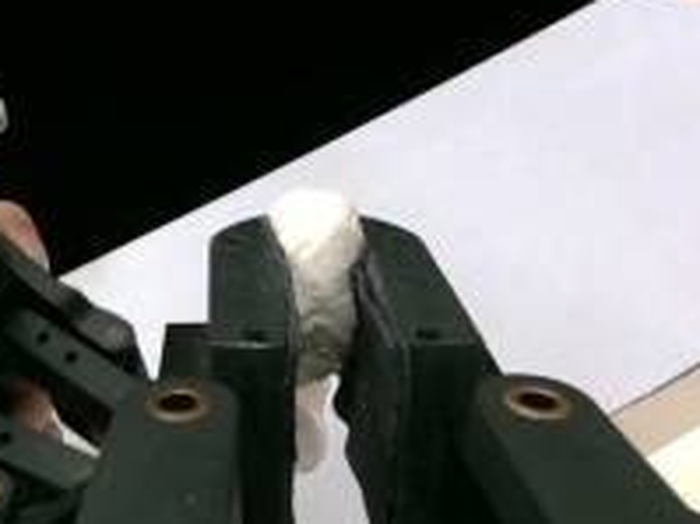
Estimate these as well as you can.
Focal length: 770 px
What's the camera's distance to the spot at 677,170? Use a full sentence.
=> The camera is separated from the spot at 677,170 by 39.6 centimeters.
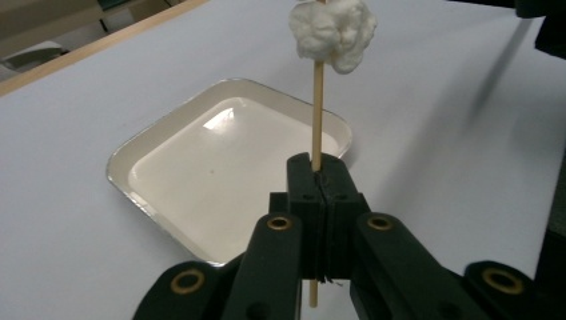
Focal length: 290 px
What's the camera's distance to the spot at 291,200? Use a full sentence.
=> The camera is separated from the spot at 291,200 by 7.9 centimeters.
